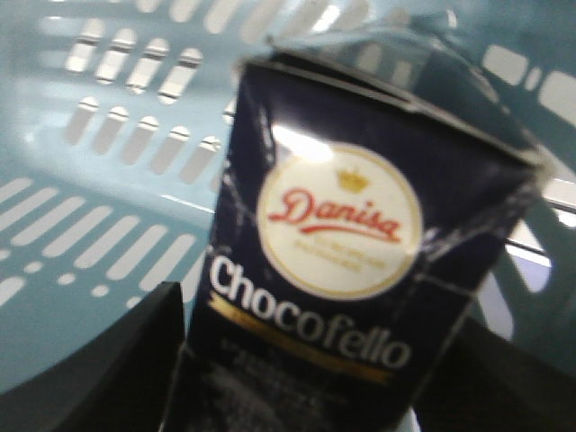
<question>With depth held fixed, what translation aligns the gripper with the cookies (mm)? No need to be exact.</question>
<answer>right by 7 mm and up by 34 mm</answer>
